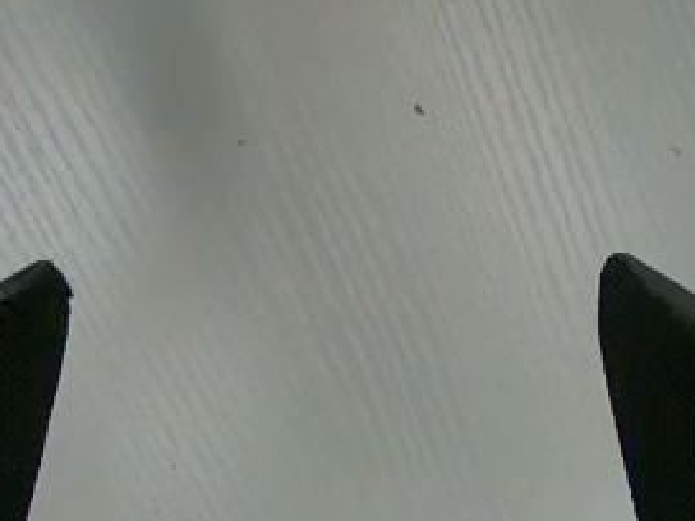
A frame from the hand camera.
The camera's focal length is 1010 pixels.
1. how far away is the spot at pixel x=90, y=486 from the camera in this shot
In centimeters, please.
Approximately 31.2 centimeters.
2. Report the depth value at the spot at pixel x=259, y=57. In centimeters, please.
28.0 centimeters or so.
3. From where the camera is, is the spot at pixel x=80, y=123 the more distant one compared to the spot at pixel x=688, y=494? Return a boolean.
True
